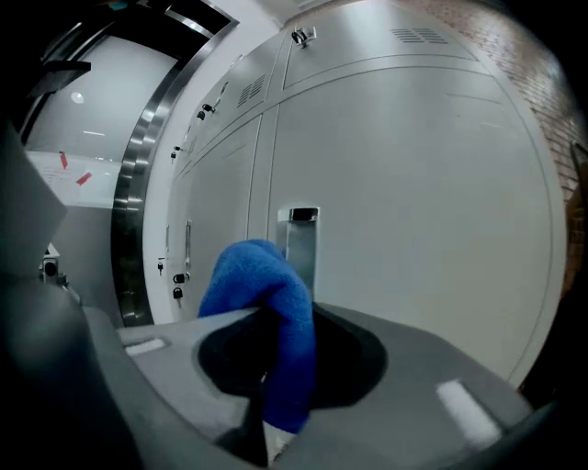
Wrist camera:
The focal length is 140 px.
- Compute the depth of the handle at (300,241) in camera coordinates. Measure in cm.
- 11.8 cm
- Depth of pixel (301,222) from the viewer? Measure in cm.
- 11.9 cm
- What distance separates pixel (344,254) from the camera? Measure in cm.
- 9.9 cm
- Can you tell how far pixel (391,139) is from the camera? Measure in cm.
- 8.0 cm
